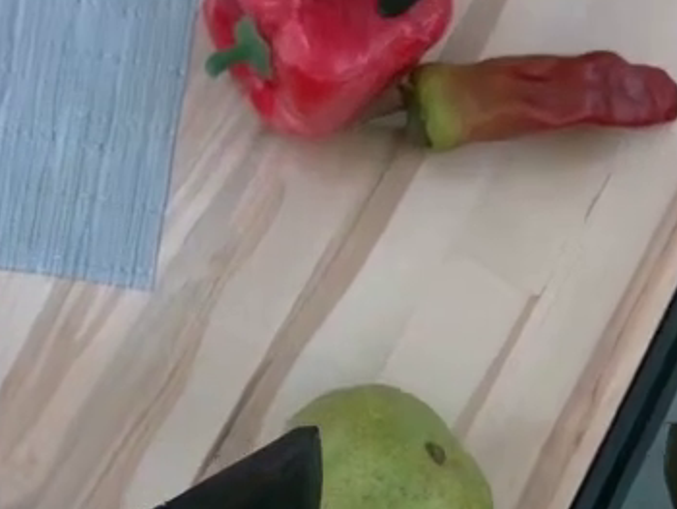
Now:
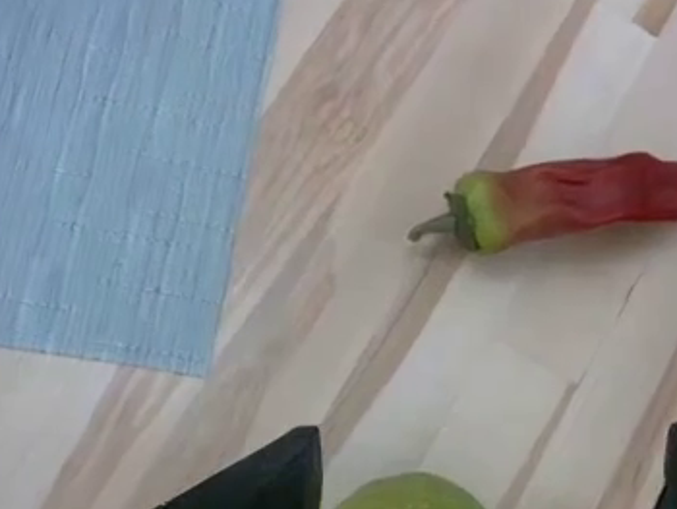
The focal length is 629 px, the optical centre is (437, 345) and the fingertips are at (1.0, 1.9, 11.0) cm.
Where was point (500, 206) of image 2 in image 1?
[455, 101]
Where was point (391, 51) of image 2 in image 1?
out of view
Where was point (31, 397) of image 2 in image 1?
out of view
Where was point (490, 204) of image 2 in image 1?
[444, 98]
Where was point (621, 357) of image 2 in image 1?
[584, 267]
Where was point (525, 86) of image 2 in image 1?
out of view
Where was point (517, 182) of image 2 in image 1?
[475, 76]
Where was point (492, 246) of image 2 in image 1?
[444, 143]
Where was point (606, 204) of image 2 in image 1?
[569, 104]
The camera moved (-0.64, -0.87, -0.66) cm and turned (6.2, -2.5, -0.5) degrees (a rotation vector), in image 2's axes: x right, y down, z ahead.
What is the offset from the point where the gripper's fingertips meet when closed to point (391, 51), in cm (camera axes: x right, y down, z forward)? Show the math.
Match in image 1: out of view, so can't triangulate
Estimated depth ≈ 28.5 cm
Right of the camera = (x − centre x) × depth / focal length = (391 − 437) × 28.5 / 629 = -2.1 cm
Down from the camera = (y − centre y) × depth / focal length = (51 − 345) × 28.5 / 629 = -13.3 cm
Offset = (right, down, depth) − fingertips = (-2.1, -13.3, 28.5) − (1.0, 1.9, 11.0) = (-3.1, -15.2, 17.5) cm
Would closing now pinch that exact spot? no
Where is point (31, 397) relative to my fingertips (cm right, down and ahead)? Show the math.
Match in image 1: out of view, so can't triangulate
Estimated depth ≈ 24.0 cm
Right of the camera ≈ -15.7 cm
Down from the camera ≈ 2.0 cm
Offset = (right, down, depth) − fingertips = (-15.7, 2.0, 24.0) − (1.0, 1.9, 11.0) = (-16.7, 0.1, 13.0) cm
Would closing now pinch that exact spot? no
